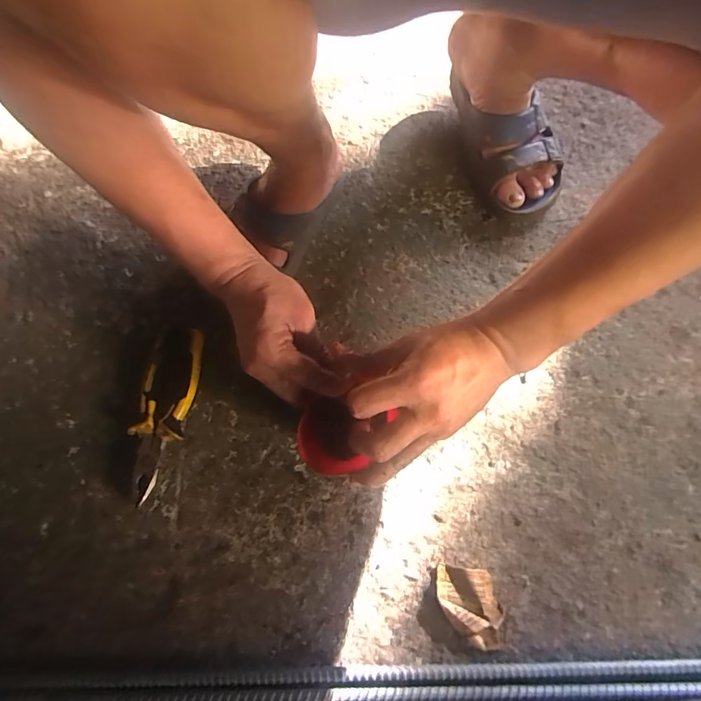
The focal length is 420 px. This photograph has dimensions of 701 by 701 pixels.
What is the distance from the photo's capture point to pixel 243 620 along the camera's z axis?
431 mm

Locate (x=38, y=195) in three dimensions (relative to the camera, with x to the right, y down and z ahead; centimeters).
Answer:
(-45.0, -22.4, 60.9)

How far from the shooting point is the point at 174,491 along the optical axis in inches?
18.40

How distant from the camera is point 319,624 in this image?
1.393ft

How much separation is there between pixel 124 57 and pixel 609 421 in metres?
0.547

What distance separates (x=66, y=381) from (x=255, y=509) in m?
0.281

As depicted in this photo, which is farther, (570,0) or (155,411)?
(155,411)

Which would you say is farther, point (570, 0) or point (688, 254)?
point (570, 0)

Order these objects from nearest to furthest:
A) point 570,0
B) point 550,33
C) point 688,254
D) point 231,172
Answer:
1. point 688,254
2. point 570,0
3. point 550,33
4. point 231,172

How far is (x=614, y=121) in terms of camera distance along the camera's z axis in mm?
642

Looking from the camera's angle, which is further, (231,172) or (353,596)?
(231,172)

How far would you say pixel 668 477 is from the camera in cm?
47.1

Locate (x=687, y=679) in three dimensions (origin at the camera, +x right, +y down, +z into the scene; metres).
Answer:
(0.323, 0.315, 0.404)

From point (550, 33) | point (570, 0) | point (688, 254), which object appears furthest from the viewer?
point (550, 33)

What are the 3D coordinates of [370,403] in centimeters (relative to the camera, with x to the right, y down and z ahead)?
(1.4, 3.8, 30.0)

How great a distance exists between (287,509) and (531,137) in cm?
56.6

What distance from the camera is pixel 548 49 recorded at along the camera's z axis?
0.462 metres

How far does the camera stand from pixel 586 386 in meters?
0.502

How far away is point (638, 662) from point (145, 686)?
0.478 m

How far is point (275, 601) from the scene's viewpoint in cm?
43.3

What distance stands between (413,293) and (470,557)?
0.311 metres

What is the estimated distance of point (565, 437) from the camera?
1.587ft

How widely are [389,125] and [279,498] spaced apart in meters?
0.550
